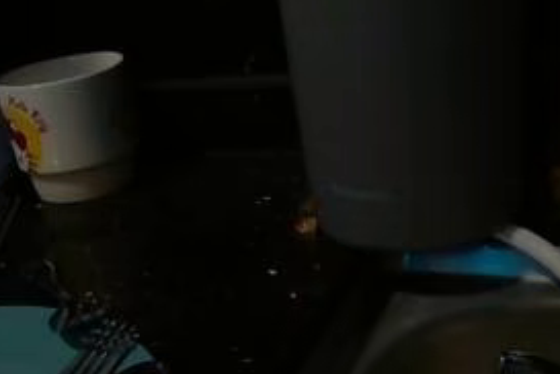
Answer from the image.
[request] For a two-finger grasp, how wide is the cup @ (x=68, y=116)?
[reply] Somewhere near 7.9 cm.
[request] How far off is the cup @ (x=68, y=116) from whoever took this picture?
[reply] I'd say 51.6 cm.
